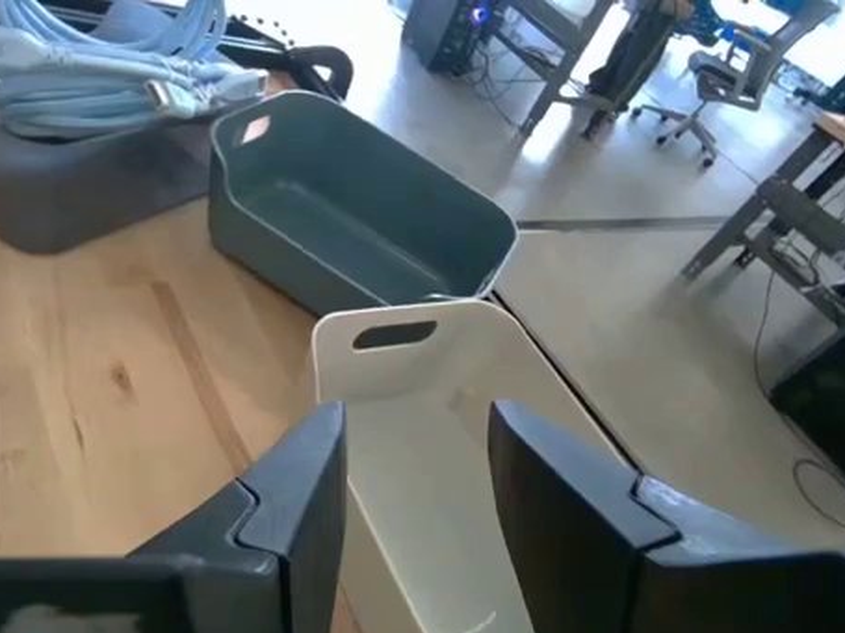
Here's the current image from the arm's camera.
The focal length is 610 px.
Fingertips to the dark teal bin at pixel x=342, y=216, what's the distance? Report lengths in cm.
40.6 cm in a straight line.
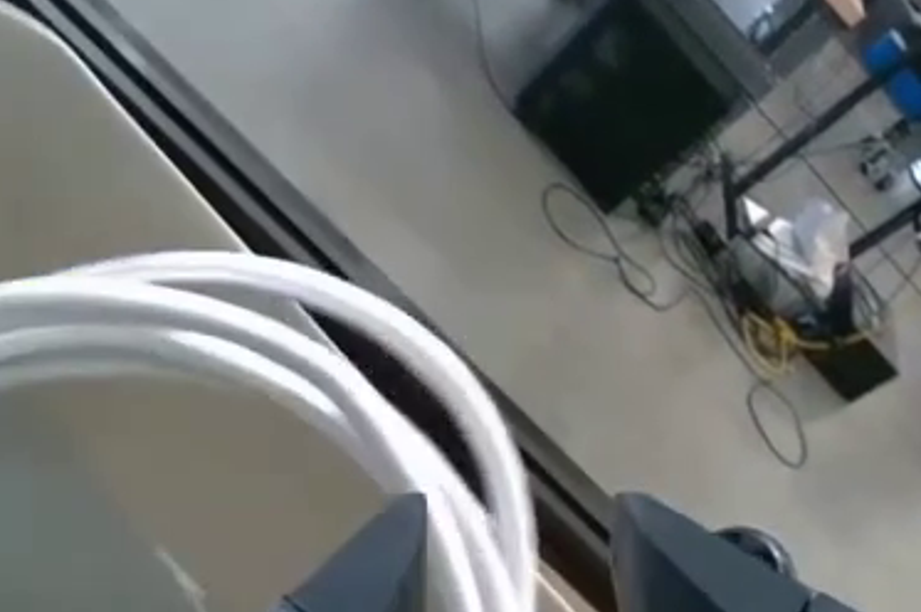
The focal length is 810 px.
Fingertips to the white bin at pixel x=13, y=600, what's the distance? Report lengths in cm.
12.5 cm in a straight line.
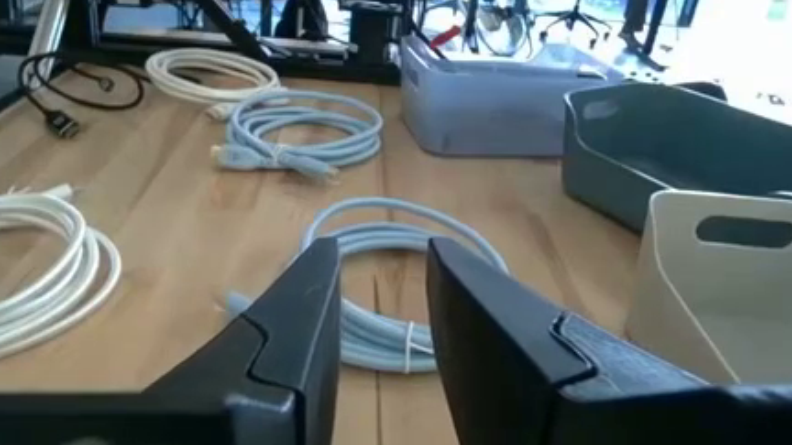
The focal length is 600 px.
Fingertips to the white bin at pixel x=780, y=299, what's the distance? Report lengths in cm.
35.0 cm in a straight line.
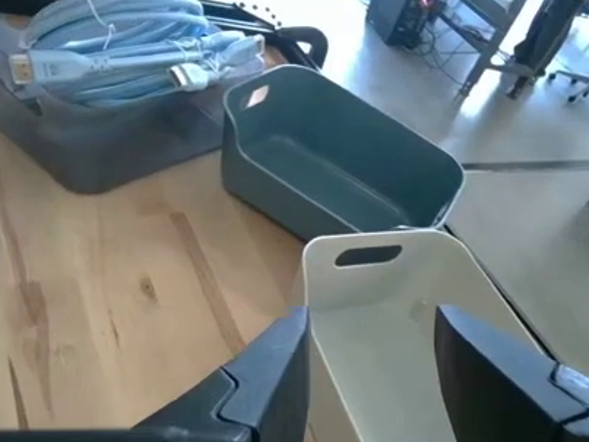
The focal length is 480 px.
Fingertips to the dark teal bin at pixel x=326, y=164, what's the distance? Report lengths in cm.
40.5 cm in a straight line.
